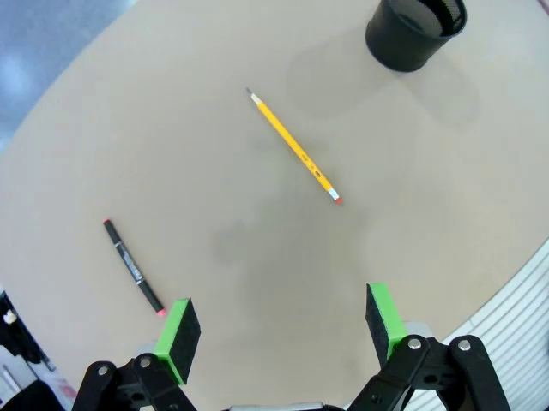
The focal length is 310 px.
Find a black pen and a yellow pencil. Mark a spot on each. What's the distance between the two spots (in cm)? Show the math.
Black pen: pixel (132, 267), depth ~ 34.8 cm
Yellow pencil: pixel (262, 106), depth ~ 32.6 cm
Offset across the image ~ 24.2 cm
Depth offset = 34.8 - 32.6 = 2.2 cm
Straight-line distance = sqrt(offset across the image**2 + depth offset**2) = sqrt(24.2**2 + 2.2**2) = 24.3 cm
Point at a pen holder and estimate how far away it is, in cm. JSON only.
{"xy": [407, 30], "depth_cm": 23.2}
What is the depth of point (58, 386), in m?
1.292
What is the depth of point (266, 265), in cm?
34.5
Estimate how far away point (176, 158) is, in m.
0.341
